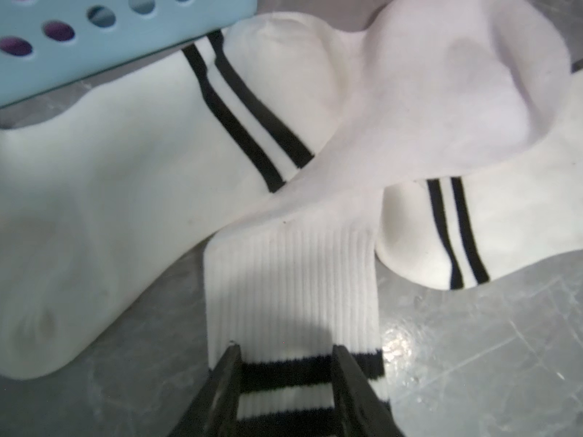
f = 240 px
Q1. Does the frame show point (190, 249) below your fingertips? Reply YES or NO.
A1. NO.

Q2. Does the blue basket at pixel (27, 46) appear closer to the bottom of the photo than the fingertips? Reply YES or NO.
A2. NO.

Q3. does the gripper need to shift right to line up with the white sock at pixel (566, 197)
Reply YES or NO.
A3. YES.

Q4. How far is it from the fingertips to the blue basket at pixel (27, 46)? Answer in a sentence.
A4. From the fingertips, the distance to the blue basket comes to 6.1 inches.

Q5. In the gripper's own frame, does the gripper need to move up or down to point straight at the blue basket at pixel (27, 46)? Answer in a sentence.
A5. In the gripper's own frame, the vertical direction toward the blue basket at pixel (27, 46) is up.

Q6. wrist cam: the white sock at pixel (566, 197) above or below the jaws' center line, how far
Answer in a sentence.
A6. On the wrist cam picture, the white sock at pixel (566, 197) is away from where the fingers aim, vertically, by 1.8 inches up.

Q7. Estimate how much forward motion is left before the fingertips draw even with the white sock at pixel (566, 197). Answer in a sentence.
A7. The approach-axis offset between the TCP and the white sock at pixel (566, 197) is 1.6 inches.

